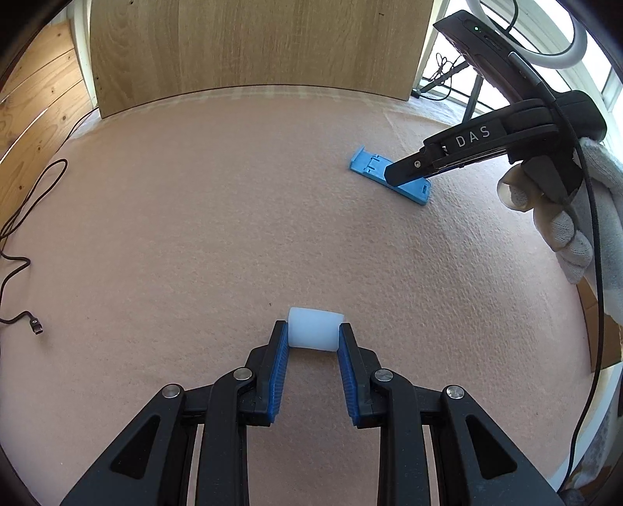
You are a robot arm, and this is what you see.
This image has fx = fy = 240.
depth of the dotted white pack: no dotted white pack visible
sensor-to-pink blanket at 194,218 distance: 15.4 centimetres
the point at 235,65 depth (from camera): 24.2 centimetres
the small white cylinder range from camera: 11.8 centimetres
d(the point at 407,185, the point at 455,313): 11.2 centimetres
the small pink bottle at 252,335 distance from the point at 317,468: not found
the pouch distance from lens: pouch not found
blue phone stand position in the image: 368,166
